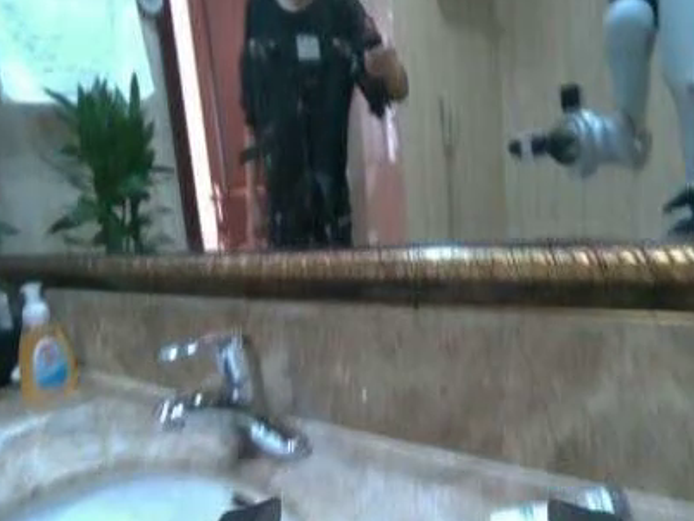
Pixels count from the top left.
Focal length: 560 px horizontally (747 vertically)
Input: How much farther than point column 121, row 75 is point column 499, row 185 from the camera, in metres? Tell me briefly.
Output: That's about 1.35 metres.
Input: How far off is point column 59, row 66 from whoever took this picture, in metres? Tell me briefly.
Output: The camera is 1.55 metres from point column 59, row 66.
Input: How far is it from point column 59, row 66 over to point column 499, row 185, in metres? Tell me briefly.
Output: It comes to 2.14 metres.
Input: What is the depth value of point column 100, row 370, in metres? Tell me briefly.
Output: About 1.09 metres from the camera.
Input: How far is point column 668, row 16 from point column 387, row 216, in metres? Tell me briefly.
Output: Just about 1.28 metres.
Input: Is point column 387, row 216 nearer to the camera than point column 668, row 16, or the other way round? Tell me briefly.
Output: Looks like point column 668, row 16.
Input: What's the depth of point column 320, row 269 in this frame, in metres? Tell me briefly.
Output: It's 0.67 metres away.
